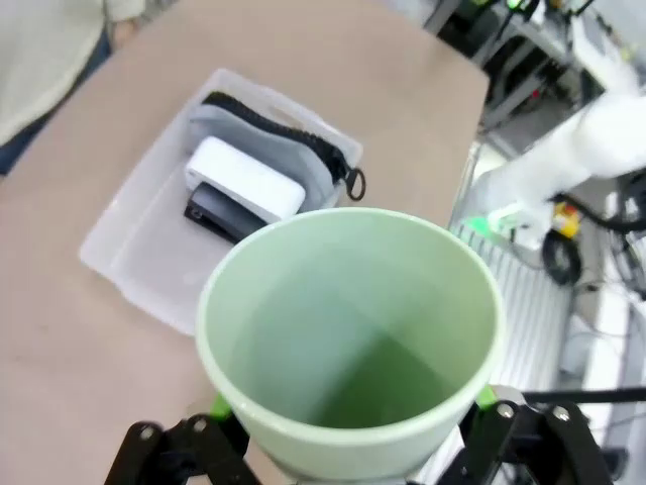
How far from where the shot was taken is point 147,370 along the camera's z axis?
0.377 m

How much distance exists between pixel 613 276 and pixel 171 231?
101.2 centimetres

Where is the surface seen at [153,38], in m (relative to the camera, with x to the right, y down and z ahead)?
(-0.302, -0.377, 0.493)

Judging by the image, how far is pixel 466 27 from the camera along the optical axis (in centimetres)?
213.7

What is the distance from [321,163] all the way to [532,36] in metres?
1.576

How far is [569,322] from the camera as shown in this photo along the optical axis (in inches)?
31.52

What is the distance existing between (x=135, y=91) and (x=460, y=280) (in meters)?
0.552

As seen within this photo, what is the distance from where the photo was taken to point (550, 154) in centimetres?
59.2

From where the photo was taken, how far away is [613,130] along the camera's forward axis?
42.0 centimetres

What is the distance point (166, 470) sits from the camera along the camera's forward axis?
0.293 ft

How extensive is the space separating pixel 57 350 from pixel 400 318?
0.419m

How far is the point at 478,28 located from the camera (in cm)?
216.1

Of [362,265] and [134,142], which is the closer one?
[362,265]

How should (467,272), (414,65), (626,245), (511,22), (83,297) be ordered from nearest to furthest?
(467,272) → (83,297) → (414,65) → (626,245) → (511,22)

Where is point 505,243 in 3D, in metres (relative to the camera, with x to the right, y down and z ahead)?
(0.407, -0.039, 0.783)

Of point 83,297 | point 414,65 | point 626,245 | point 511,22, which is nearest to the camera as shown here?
point 83,297

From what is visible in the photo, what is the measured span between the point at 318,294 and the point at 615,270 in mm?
1000

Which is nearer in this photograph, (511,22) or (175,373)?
(175,373)

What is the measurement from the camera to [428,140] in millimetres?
607

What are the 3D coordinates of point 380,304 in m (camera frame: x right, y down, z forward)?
(0.019, 0.017, 0.140)

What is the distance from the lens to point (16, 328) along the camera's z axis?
329 millimetres

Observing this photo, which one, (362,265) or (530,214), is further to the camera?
(530,214)

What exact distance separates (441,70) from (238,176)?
0.544 meters
